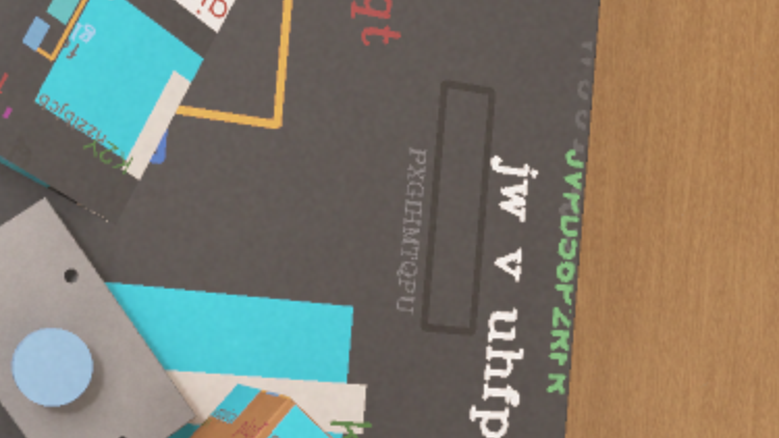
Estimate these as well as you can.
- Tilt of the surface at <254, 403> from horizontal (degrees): 90
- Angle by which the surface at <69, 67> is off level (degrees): 17
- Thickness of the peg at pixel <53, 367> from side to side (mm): 28
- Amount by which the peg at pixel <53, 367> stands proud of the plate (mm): 10
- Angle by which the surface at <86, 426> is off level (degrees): 0
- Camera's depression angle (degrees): 66
